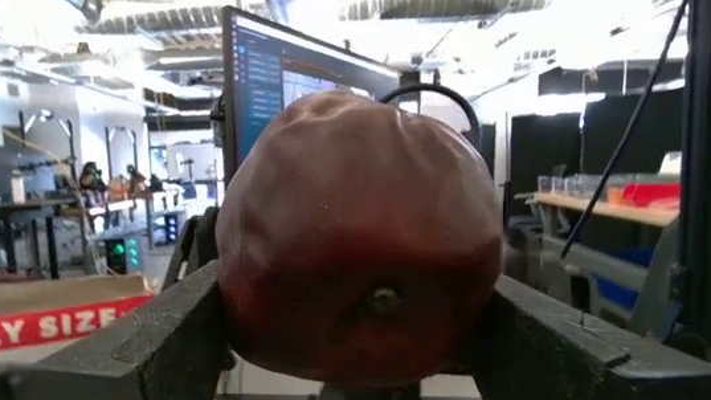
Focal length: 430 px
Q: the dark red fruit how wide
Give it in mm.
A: About 54 mm.
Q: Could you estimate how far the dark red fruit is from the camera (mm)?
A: About 73 mm.
